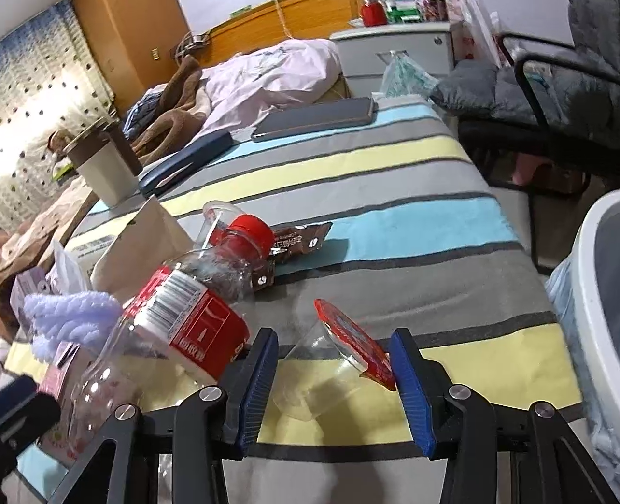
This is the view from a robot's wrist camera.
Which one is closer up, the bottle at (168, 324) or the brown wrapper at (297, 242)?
The bottle.
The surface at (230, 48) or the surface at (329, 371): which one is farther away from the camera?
The surface at (230, 48).
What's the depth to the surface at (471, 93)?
462 millimeters.
